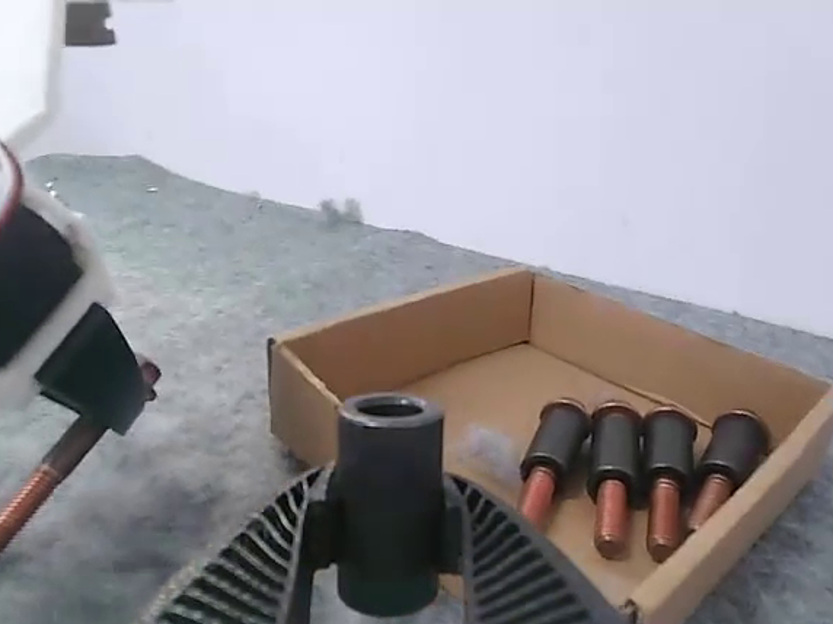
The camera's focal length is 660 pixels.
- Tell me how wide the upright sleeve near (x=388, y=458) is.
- 18 mm
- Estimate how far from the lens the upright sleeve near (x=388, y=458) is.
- 108 mm
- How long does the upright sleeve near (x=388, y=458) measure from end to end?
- 38 mm
